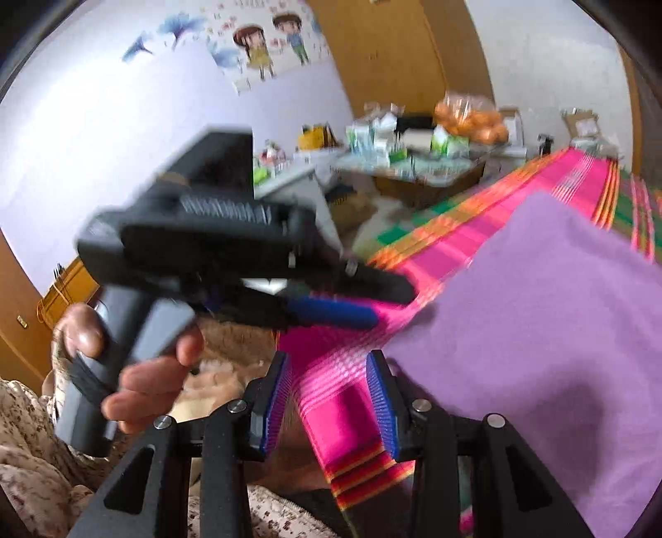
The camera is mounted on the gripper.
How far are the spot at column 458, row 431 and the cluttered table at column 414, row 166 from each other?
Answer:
82.1 cm
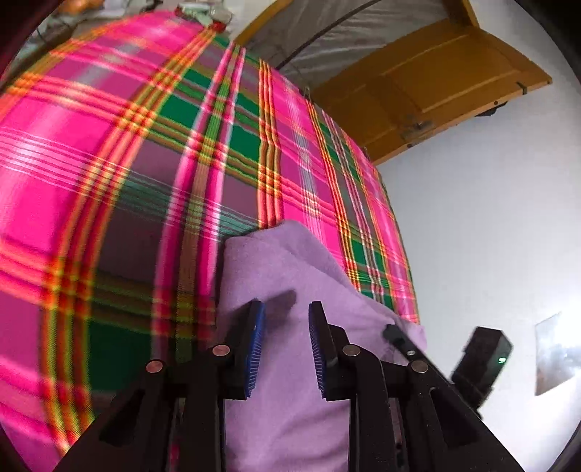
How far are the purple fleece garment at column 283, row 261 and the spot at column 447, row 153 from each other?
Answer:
129.6 cm
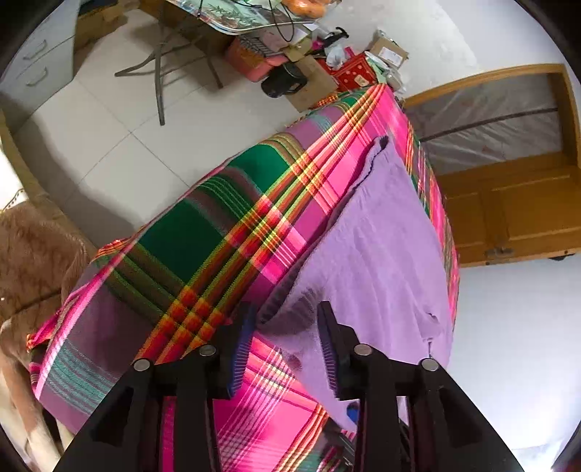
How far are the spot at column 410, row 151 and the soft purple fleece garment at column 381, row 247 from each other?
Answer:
31.8 cm
